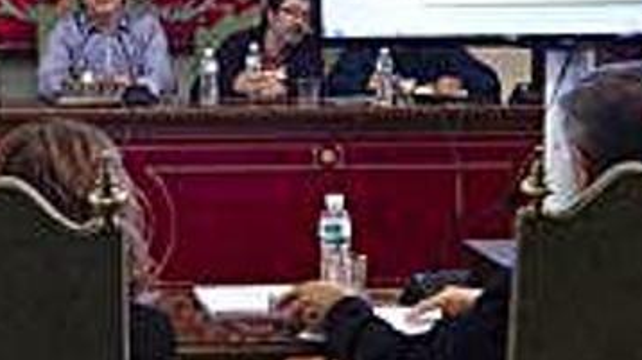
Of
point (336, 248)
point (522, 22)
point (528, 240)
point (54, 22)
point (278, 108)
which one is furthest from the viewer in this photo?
point (54, 22)

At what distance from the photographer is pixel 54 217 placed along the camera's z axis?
282cm

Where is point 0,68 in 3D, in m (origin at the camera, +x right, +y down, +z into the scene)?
(-1.25, -0.43, 8.54)

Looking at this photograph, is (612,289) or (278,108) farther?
(278,108)

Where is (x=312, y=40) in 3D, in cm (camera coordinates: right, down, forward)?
(-3, -49, 766)

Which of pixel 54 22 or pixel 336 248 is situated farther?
pixel 54 22

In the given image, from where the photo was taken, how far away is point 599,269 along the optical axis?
292cm

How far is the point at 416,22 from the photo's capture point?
16.5 ft

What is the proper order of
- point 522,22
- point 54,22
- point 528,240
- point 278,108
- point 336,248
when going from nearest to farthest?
point 528,240 → point 336,248 → point 522,22 → point 278,108 → point 54,22

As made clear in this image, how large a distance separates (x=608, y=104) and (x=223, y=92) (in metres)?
4.68

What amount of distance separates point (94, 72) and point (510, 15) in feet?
9.40

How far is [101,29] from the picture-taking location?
756cm

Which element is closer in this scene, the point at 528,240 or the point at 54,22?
the point at 528,240

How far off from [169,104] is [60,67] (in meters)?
0.58

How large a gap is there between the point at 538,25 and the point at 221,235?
7.41 ft

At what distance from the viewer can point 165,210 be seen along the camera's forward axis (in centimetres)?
690

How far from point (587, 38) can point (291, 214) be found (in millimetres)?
2216

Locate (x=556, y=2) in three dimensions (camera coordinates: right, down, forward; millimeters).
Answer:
(518, -390, 4839)

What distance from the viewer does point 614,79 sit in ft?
9.93

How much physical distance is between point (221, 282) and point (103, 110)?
0.66 m

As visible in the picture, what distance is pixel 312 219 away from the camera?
694 cm

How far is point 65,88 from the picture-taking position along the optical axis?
24.2ft

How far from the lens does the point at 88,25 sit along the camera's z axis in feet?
24.8
